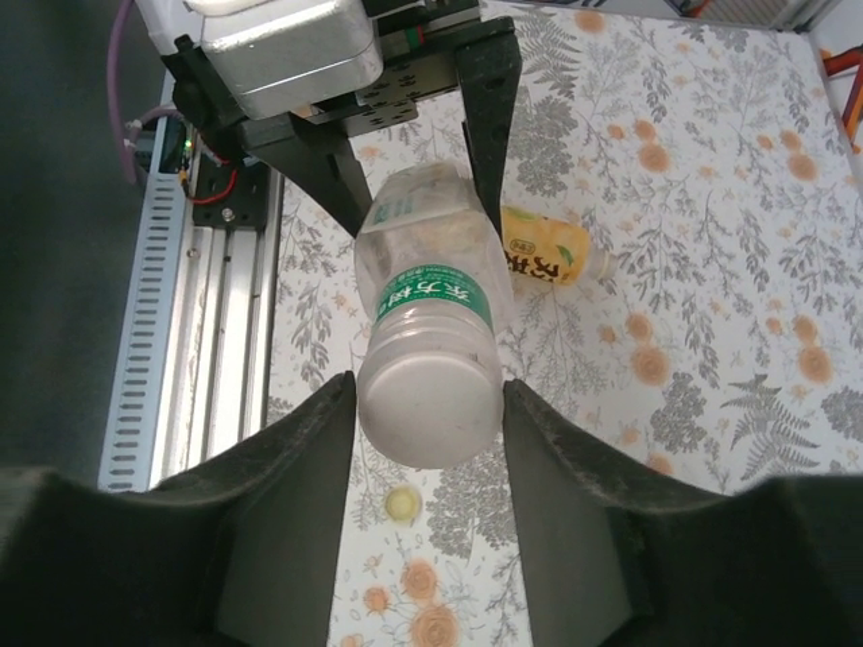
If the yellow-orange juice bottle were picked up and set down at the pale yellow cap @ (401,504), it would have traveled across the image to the left.
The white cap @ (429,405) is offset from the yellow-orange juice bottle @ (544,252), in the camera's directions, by 10.6 centimetres left, 8.8 centimetres down and 37.0 centimetres back.
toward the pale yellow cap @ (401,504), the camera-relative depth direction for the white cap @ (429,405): farther
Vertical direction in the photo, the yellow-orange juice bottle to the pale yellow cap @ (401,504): down.
